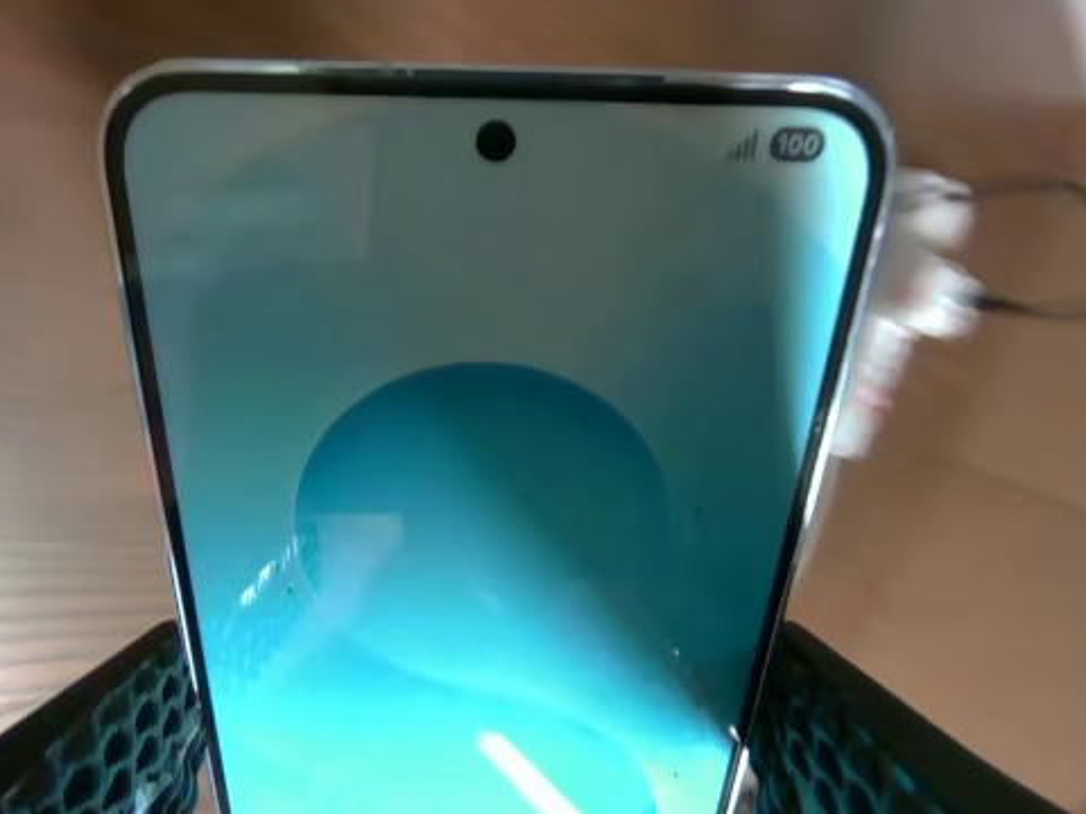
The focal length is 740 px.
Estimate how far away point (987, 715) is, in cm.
82.9
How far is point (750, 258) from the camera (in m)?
0.068
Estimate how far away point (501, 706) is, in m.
0.091
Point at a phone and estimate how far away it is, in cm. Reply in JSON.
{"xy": [494, 279], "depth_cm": 6.9}
